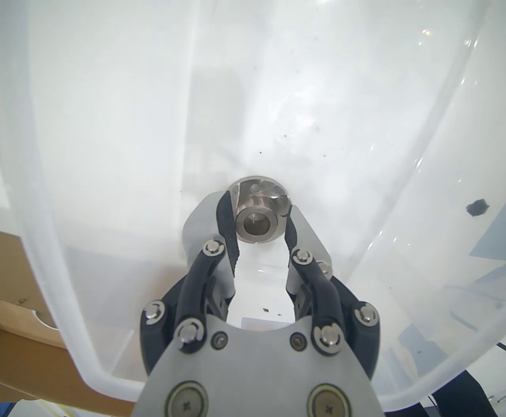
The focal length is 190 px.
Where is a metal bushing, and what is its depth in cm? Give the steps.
Location: (261, 203)
Edge pixels: (256, 176), (268, 241)
Size in the image = √((268 - 256)² + (241 - 176)²) = 66 px
Physical size ≈ 5.0 cm
Depth = focal length · physical size / size in the image = 190 · 5.0 / 66 = 14.4 cm
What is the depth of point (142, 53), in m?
0.106
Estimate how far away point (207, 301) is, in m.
0.073
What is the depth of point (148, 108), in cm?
11.9
